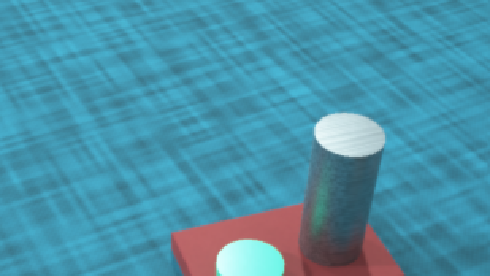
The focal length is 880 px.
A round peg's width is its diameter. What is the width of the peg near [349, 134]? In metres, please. 0.023 m
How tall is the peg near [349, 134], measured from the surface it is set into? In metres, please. 0.049 m
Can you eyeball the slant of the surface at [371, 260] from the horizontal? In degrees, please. 0 degrees
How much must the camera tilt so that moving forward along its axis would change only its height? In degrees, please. 52 degrees
